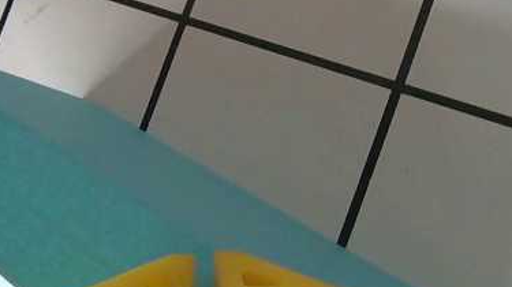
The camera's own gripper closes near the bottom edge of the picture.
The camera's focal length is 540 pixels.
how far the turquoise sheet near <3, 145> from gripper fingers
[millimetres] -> 60 millimetres
